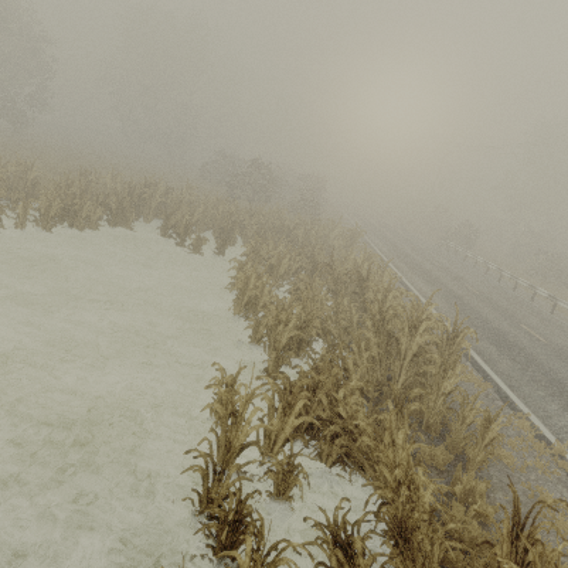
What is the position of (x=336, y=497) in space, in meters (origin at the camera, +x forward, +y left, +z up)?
(7.60, -0.73, -3.30)

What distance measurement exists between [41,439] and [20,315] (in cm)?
433

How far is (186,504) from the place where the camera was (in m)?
6.48

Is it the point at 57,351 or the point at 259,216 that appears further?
the point at 259,216

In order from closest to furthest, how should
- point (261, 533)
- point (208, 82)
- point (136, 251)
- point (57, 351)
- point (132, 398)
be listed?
point (261, 533), point (132, 398), point (57, 351), point (136, 251), point (208, 82)

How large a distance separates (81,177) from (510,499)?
17630 millimetres

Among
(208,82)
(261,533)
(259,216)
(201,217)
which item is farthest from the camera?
(208,82)

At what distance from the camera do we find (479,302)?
21.1 metres

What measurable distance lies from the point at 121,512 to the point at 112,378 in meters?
3.18

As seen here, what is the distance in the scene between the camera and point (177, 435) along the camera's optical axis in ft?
25.5

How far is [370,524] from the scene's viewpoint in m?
6.98

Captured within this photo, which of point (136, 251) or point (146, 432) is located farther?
point (136, 251)

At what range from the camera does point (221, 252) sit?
1810cm

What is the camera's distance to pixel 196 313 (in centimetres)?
1311

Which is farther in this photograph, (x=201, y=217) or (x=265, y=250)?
(x=201, y=217)

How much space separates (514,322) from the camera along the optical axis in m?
19.1

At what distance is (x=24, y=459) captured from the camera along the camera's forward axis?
20.2 ft

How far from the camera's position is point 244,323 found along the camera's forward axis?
13146 mm
